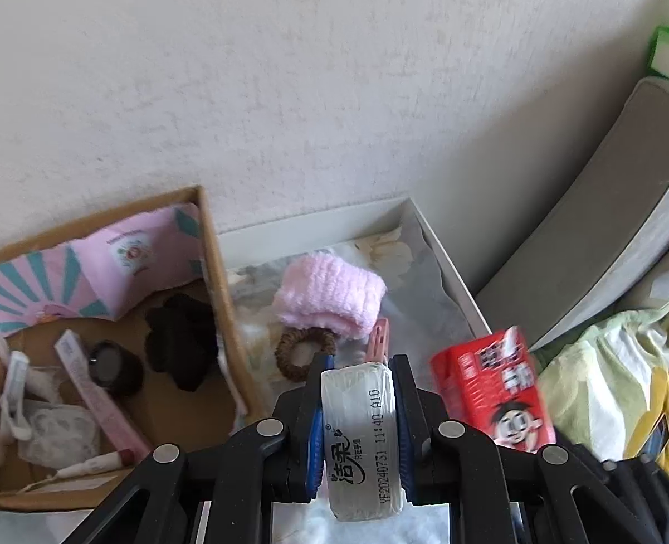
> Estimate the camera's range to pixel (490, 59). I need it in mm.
192 mm
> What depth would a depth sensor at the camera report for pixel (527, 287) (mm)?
435 mm
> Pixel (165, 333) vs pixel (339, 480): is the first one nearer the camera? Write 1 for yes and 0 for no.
0
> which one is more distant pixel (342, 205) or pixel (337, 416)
pixel (342, 205)
